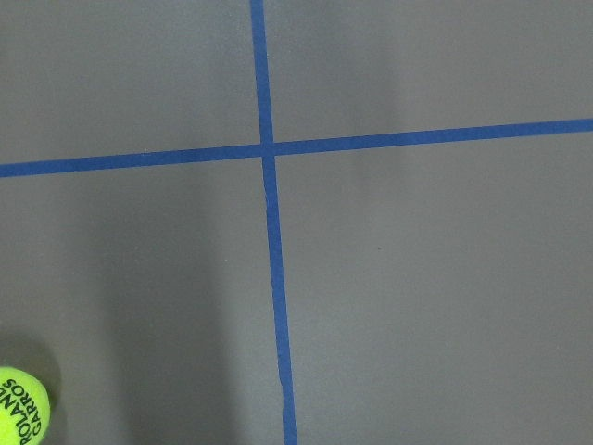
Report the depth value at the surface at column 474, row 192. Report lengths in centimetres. Around 33.8 cm.
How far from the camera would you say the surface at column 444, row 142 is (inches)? Around 13.2 in.
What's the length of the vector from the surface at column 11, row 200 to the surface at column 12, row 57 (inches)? Around 4.3 in.
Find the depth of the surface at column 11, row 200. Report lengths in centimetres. Around 32.8 cm.
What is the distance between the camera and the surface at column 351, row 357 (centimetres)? Around 33.9 cm.
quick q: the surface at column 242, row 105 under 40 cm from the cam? Yes.
